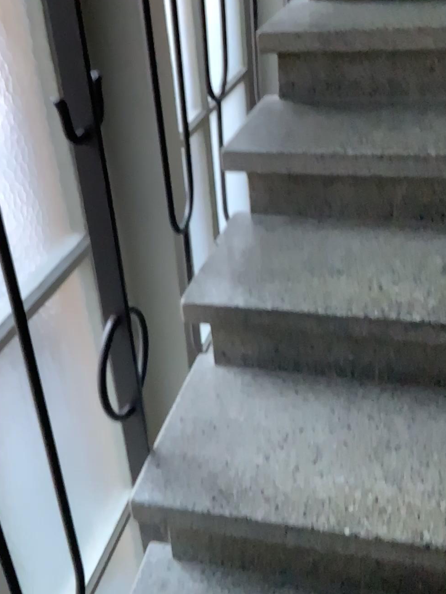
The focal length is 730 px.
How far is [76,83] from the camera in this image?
35.8 inches

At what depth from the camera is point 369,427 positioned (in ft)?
3.98

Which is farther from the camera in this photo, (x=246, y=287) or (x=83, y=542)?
(x=83, y=542)

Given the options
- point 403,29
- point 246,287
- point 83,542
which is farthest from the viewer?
point 83,542

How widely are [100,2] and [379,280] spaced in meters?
0.89

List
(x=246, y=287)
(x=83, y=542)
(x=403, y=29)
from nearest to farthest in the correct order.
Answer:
(x=246, y=287)
(x=403, y=29)
(x=83, y=542)

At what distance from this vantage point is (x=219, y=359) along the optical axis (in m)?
1.38

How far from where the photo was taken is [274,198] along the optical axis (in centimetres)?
154

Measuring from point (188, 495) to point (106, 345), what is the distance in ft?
0.85

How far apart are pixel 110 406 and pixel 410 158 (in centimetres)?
74

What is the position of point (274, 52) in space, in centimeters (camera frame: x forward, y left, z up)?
(167, -12, 57)

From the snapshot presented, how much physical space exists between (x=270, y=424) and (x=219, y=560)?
231 millimetres

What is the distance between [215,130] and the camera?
8.76 feet

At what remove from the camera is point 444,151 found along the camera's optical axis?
1.41 meters

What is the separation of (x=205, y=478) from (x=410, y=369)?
0.41 meters

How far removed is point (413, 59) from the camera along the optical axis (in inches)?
62.6

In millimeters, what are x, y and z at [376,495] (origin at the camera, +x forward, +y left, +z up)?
(1090, -225, -291)

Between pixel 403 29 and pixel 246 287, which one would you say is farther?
pixel 403 29

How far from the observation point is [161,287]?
1948 mm

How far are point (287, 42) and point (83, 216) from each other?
773 millimetres

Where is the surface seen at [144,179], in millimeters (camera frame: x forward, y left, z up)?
(1829, 197, 298)

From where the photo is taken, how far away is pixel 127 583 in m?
2.20
